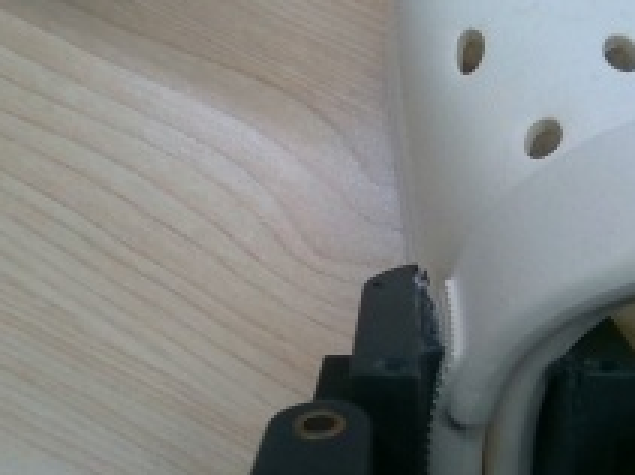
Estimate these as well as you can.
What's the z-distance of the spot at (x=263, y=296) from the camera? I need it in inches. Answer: Around 7.2 inches
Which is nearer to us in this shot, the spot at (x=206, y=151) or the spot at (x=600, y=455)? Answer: The spot at (x=600, y=455)
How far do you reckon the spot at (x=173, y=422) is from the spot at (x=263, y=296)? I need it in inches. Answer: Around 1.6 inches
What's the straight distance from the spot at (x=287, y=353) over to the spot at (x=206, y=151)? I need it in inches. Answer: Around 2.5 inches
